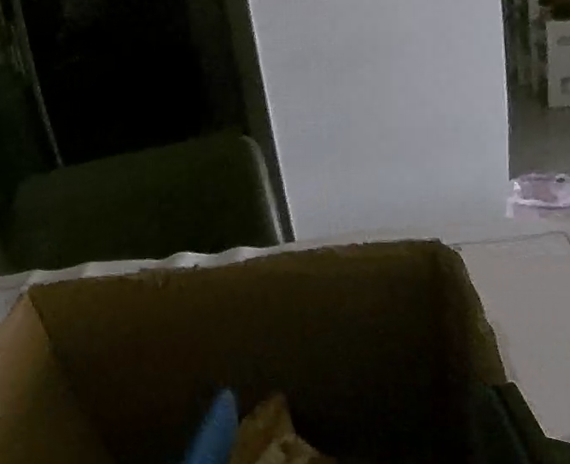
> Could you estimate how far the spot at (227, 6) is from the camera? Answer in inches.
Roughly 47.0 inches.
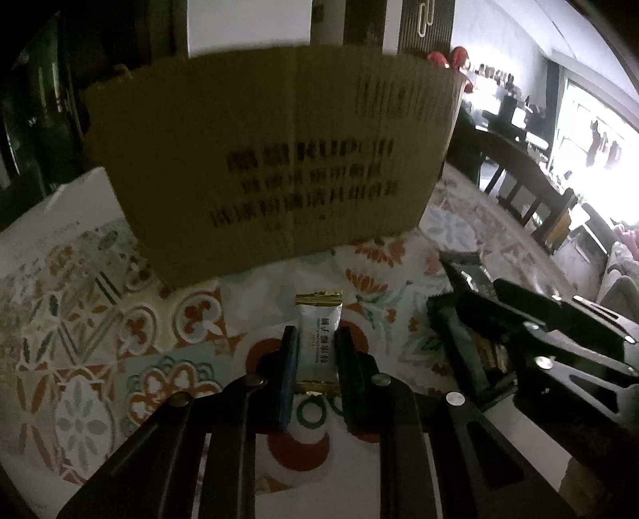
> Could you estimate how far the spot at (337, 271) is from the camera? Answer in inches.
Roughly 7.3 inches.
